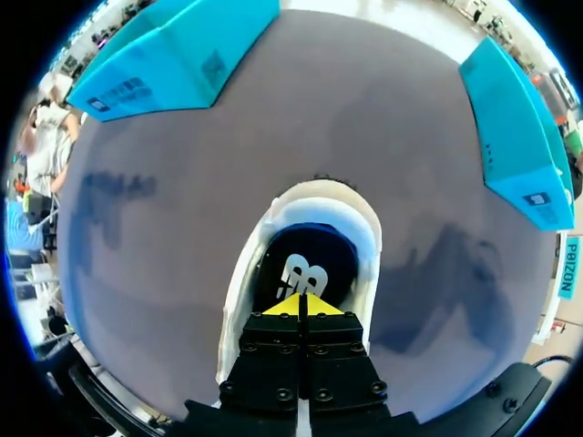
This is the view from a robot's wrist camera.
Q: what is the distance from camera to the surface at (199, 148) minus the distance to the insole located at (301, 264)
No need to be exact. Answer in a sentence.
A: The depth gap between the insole located at (301, 264) and the farther surface at (199, 148) is 84 mm.
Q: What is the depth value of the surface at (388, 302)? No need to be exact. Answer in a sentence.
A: The z-distance from the camera to the surface at (388, 302) is 185 mm.
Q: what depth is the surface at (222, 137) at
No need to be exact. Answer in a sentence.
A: The surface at (222, 137) sits 193 mm from the camera.
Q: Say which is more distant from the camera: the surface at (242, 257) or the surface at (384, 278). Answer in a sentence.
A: When the surface at (242, 257) and the surface at (384, 278) are compared by camera distance, the farther is the surface at (384, 278).
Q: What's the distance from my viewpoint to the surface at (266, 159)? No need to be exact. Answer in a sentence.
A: In camera coordinates, the surface at (266, 159) has a depth of 192 mm.
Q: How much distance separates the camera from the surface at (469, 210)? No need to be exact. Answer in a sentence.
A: The depth at the surface at (469, 210) is 190 mm.
